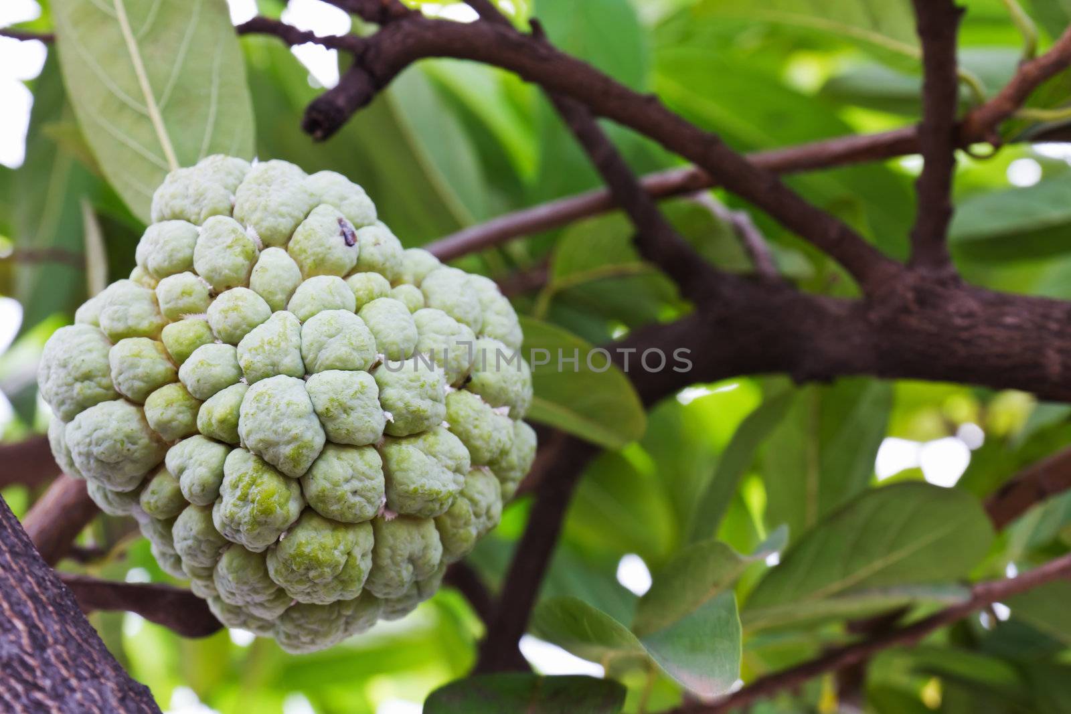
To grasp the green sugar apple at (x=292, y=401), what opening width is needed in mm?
The green sugar apple at (x=292, y=401) is roughly 78 mm across.
